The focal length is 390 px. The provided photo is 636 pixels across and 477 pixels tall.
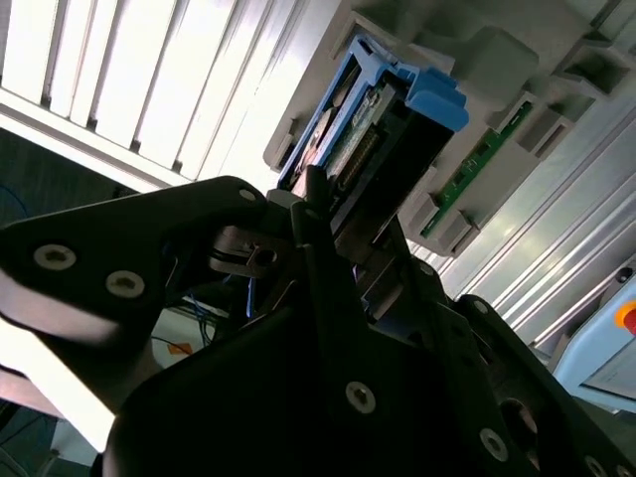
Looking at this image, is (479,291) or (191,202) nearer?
(191,202)

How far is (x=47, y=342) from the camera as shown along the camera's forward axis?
0.067m

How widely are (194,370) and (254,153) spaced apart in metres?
0.303

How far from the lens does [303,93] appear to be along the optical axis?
12.48 inches

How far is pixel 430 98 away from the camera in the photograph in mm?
112

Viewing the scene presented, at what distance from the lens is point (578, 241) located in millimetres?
385

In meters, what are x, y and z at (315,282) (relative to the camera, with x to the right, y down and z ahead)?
(0.000, 0.010, 0.089)

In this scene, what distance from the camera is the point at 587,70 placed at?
283 mm

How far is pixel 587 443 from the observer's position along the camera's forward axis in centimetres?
8.6

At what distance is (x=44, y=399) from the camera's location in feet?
0.263

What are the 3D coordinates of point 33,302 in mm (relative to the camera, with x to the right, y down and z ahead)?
(-47, 11, 64)

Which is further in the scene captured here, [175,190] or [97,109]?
[97,109]

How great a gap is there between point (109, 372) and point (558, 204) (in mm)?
400

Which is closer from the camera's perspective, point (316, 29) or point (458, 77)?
point (458, 77)

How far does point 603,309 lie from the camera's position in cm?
37.7

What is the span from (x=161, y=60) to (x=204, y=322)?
113.2cm

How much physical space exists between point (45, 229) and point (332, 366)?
59mm

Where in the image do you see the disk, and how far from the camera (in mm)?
(373, 134), 132 mm
